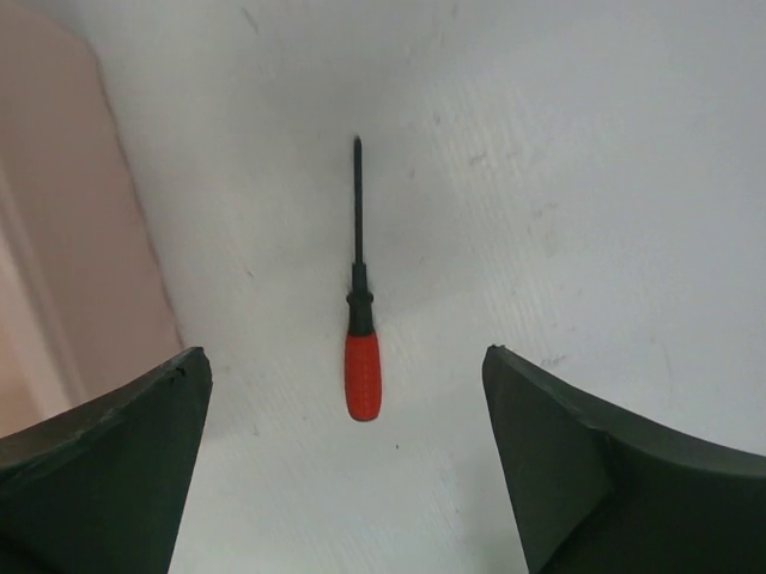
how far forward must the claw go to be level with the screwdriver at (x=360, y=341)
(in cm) About 9.2 centimeters.
